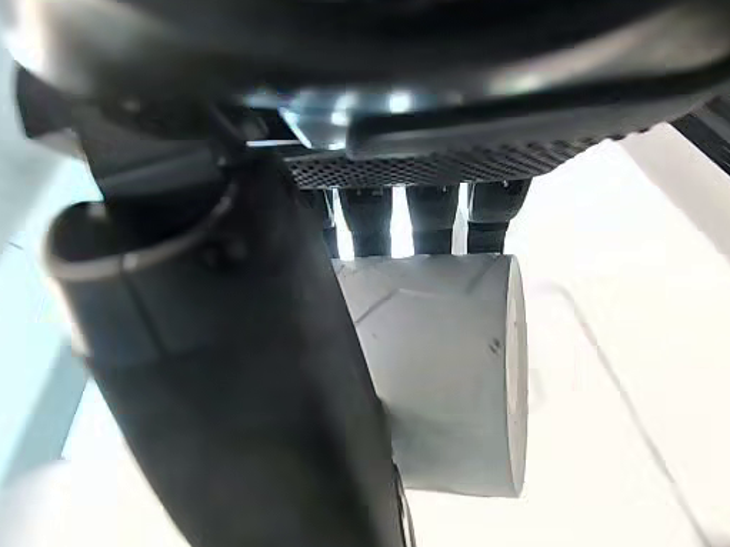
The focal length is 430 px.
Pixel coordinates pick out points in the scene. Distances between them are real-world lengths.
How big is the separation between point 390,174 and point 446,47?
40 millimetres

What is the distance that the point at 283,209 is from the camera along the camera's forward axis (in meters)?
0.053

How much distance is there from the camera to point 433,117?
0.051m

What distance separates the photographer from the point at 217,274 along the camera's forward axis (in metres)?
0.048

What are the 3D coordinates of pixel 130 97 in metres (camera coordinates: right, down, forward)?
(-0.023, -0.017, 0.046)

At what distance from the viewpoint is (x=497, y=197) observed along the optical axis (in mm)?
122

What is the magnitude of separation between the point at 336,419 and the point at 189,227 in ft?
0.098

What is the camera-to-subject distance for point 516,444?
106mm

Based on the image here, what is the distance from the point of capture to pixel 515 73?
44 millimetres

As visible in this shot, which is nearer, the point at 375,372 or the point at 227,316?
the point at 227,316

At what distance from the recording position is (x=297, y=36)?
0.042m

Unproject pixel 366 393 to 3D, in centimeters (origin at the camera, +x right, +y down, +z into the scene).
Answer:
(0.0, 1.9, 6.8)

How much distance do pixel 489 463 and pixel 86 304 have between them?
0.273ft

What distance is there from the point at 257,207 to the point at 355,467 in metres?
0.038

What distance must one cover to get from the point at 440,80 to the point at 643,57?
21 mm

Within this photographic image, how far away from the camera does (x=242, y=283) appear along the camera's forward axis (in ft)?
0.161

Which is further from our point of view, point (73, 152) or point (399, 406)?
point (399, 406)

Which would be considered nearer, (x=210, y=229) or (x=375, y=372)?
(x=210, y=229)

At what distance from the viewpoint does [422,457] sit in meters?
0.096

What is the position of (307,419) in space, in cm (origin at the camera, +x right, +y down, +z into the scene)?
(-0.7, 1.9, 5.5)

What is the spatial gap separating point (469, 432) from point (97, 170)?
8.2cm
